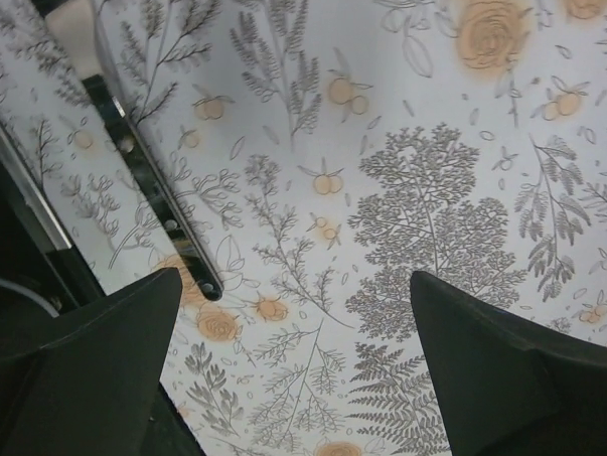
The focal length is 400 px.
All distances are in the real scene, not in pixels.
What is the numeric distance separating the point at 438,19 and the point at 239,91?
9.2 cm

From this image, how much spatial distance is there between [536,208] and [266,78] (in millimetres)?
157

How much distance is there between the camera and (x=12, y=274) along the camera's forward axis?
229 millimetres

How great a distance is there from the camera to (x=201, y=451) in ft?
1.107

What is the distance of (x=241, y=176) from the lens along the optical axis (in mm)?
205

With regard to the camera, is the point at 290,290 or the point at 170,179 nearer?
the point at 170,179

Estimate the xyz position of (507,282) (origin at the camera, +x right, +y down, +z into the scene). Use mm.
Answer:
(123, 33, 238)

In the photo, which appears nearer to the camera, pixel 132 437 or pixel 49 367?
pixel 49 367

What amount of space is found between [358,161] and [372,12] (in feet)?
0.218

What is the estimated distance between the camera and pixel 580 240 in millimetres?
222

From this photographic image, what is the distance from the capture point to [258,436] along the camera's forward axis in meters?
0.324

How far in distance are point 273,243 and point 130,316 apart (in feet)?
0.408

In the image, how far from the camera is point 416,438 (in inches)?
12.65

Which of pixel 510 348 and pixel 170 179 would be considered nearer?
pixel 510 348

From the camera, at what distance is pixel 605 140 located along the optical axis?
7.62 inches

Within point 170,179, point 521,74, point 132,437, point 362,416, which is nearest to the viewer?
point 132,437

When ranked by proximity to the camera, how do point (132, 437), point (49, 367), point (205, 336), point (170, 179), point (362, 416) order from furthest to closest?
point (362, 416)
point (205, 336)
point (170, 179)
point (132, 437)
point (49, 367)

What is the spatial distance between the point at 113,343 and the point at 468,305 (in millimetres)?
93

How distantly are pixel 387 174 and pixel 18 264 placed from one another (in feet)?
0.726

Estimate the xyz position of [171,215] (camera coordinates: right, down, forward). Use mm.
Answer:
(-69, -6, 205)

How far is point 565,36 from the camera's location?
6.73 inches

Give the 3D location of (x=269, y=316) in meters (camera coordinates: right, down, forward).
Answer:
(-0.022, 0.057, 0.255)

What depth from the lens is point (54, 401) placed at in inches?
2.90
